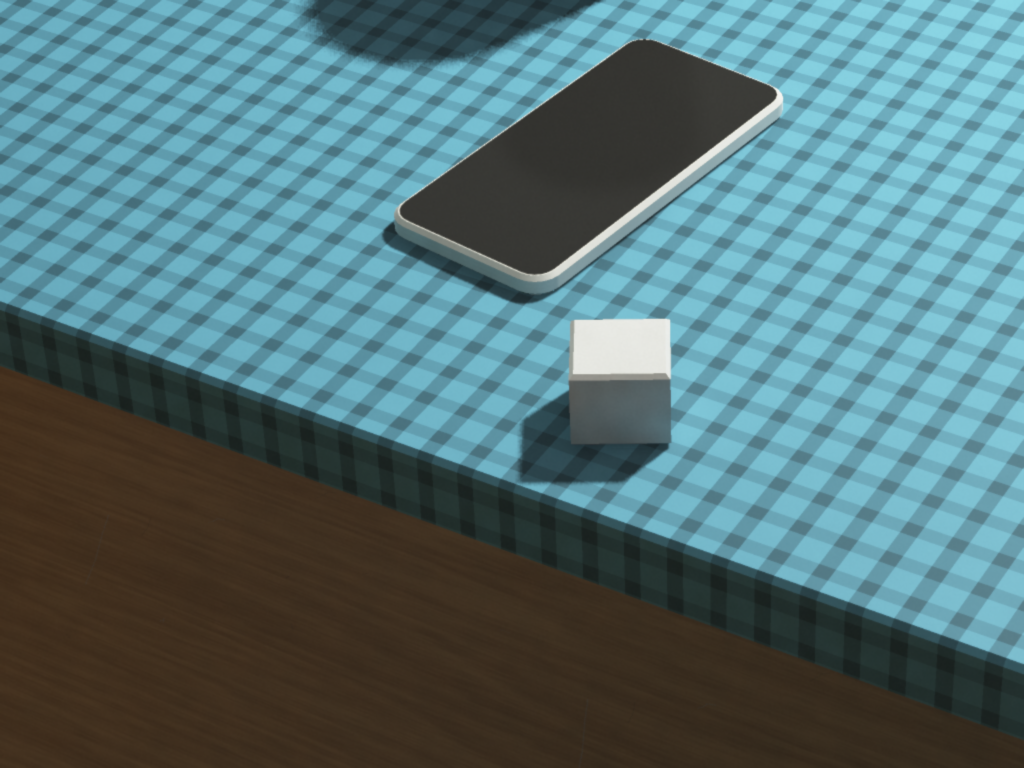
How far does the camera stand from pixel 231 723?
1864 mm

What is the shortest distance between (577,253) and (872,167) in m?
0.120

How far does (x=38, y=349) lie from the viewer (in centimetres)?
106.7

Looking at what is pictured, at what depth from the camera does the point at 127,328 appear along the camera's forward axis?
105.1 centimetres

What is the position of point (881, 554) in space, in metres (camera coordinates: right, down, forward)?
(0.112, 0.052, 0.946)

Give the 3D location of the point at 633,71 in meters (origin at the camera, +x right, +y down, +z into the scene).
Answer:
(0.045, -0.115, 1.149)

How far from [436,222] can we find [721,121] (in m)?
0.116

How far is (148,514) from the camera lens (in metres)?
2.019

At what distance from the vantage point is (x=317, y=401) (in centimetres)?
101.6

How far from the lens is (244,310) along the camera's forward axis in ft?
3.467

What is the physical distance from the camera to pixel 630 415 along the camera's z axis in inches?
38.72

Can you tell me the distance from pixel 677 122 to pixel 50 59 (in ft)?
0.807

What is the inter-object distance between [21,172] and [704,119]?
0.247 meters

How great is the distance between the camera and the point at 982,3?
119.2 cm

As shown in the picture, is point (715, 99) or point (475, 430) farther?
point (715, 99)

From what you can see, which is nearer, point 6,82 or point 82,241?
point 82,241
